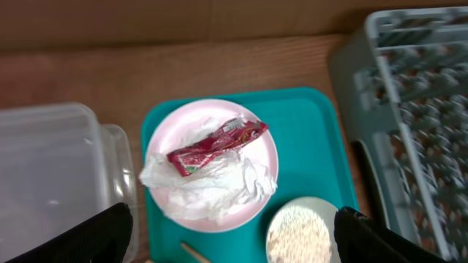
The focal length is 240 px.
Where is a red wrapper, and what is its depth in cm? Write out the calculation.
Location: (238, 132)
Endpoints: (174, 166), (258, 121)
Size in pixels = sqrt((258 - 174)**2 + (166 - 121)**2) = 95 px
Actual size ~ 13.1 cm
Distance from the camera = focal length * actual size / size in pixels = 240 * 13.1 / 95 = 33.1 cm
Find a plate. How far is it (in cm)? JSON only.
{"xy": [186, 119], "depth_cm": 35.7}
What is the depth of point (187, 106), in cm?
35.0
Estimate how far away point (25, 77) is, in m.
0.35
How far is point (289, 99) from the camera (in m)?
0.40
